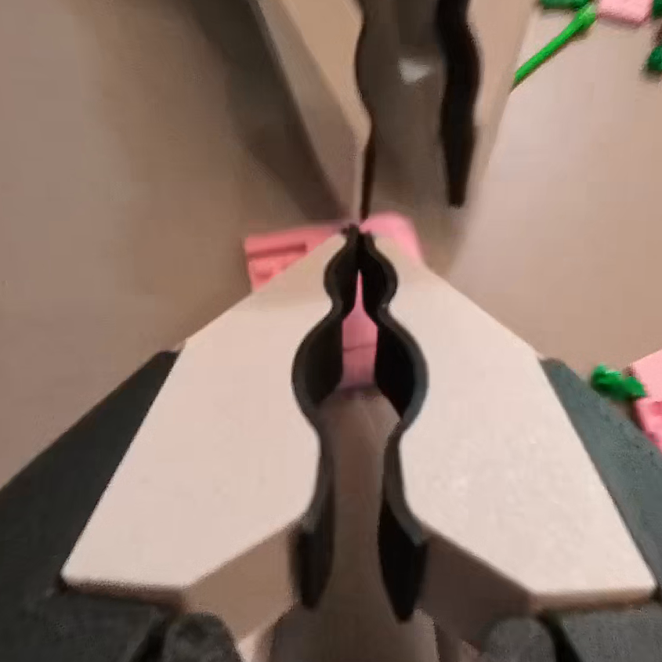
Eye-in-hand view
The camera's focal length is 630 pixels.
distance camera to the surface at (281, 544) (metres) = 0.071
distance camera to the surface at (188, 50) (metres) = 0.208
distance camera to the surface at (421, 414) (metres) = 0.085
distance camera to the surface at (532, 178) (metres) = 0.188
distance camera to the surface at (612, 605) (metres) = 0.064
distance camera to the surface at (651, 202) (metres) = 0.184
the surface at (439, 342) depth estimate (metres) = 0.098
